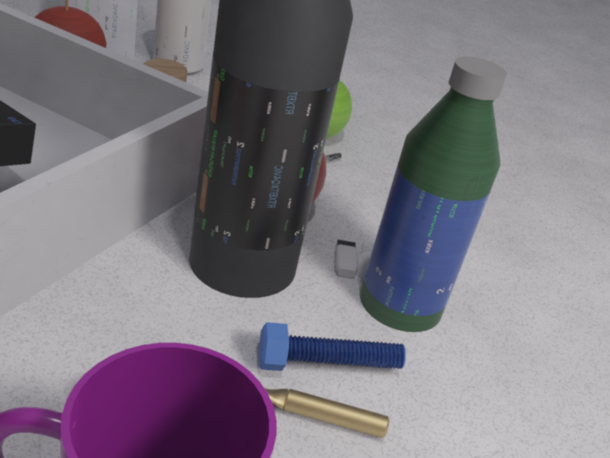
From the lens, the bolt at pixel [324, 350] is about 427 millimeters away.
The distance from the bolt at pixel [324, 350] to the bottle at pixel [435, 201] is 110 millimeters.
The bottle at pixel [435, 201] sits 423 millimeters from the camera.
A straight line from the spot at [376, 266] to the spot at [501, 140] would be 354 millimeters long.
